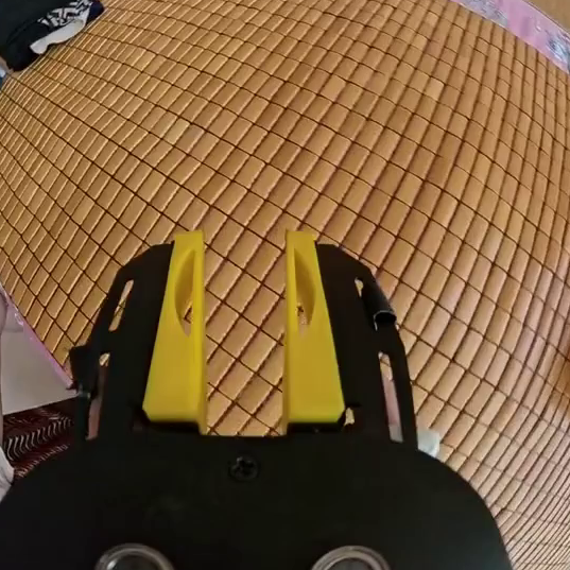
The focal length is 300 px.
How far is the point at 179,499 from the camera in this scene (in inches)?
1.74

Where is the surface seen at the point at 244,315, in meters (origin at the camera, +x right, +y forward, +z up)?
(-0.043, 0.319, -0.034)

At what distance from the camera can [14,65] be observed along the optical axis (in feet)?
1.130

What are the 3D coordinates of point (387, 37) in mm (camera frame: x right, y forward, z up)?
(174, 342, 366)

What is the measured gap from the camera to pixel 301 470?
5.1 centimetres

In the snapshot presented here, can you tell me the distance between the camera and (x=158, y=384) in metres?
0.065

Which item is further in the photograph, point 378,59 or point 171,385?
point 378,59

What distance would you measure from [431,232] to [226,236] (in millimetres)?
234

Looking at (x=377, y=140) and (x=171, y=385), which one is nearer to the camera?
(x=171, y=385)

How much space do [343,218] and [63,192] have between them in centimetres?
38.9

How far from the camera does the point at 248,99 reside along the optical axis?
13.37 inches

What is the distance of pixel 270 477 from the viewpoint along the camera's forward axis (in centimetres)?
4.9

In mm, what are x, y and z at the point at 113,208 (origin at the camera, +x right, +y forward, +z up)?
(-221, 332, 93)

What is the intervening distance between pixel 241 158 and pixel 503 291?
35.6 cm

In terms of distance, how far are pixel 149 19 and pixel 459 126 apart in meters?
0.560

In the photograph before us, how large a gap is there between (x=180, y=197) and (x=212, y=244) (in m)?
0.072

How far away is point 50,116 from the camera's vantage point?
0.355 metres

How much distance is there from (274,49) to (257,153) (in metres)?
0.186

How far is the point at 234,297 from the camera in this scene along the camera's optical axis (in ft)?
1.050

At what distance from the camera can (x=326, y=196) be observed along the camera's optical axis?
326 mm
